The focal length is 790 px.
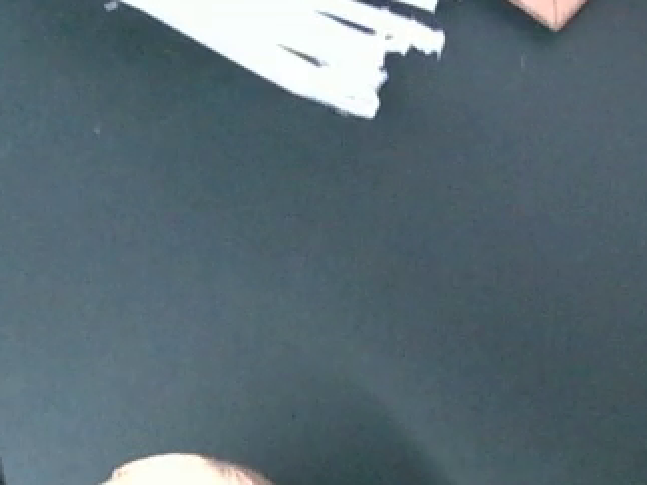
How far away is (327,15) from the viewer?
1.087 ft

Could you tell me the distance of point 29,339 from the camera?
0.29m

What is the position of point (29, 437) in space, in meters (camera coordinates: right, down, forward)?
(-0.104, 0.069, 0.281)

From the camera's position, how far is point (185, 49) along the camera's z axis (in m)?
0.34

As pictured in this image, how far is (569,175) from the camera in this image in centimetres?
30.7

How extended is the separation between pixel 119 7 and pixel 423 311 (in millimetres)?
194

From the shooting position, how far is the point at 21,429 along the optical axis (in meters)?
0.28

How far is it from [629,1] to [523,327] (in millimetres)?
158

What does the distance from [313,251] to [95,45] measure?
0.14 meters

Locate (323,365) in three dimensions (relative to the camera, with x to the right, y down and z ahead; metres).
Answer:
(0.000, 0.044, 0.285)

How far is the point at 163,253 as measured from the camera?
304 mm

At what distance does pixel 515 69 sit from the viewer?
12.84 inches

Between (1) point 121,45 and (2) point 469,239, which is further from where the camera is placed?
(1) point 121,45

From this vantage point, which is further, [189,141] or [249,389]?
[189,141]

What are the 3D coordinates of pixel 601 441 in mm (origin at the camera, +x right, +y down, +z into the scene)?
(95, 68, 270)

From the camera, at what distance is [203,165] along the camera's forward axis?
0.32 metres

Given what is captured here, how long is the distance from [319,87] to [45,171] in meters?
0.12

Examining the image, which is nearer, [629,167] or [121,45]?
[629,167]

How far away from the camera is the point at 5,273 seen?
30.5cm

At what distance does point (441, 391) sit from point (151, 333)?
0.11 m

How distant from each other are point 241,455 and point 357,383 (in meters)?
0.05
